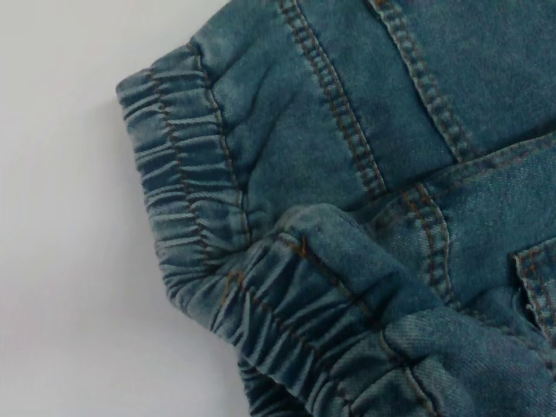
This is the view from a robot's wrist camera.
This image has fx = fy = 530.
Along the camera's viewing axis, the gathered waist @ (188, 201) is 24 centimeters out.
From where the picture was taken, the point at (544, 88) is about 24 centimeters away.
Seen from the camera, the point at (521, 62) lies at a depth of 24 centimeters.
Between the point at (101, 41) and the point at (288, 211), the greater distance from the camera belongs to the point at (101, 41).
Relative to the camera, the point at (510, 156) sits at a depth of 23 centimeters.
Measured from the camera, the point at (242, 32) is 25 centimeters away.
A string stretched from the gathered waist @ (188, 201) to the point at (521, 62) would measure 17 centimeters.
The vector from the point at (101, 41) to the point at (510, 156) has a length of 21 centimeters.
